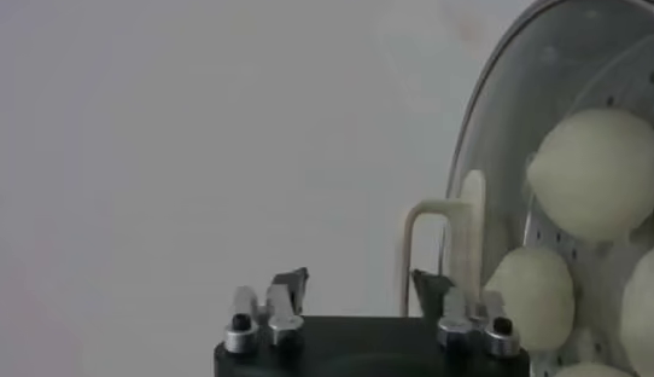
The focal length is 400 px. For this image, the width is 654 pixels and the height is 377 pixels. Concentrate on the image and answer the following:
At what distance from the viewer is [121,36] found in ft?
1.91

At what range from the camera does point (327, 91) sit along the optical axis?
56.8cm

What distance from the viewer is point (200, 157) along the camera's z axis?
1.840 ft

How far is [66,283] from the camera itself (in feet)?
1.78

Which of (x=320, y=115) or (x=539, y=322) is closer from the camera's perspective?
(x=539, y=322)

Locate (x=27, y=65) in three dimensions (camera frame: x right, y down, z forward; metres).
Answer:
(-0.425, -0.174, 0.576)

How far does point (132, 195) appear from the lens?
0.56 m

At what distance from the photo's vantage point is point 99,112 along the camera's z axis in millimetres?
569

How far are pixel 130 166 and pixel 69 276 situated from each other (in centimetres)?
16.5

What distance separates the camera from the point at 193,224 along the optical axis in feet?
1.81

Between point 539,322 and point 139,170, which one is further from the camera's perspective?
point 139,170

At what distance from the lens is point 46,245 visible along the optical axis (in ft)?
1.80

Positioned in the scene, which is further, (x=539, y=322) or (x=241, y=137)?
(x=241, y=137)

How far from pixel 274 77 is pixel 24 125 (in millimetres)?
353

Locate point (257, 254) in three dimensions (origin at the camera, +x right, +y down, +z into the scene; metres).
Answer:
(-0.094, 0.089, 0.548)

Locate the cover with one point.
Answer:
(489, 140)

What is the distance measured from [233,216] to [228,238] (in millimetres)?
30

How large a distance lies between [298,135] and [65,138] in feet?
1.06
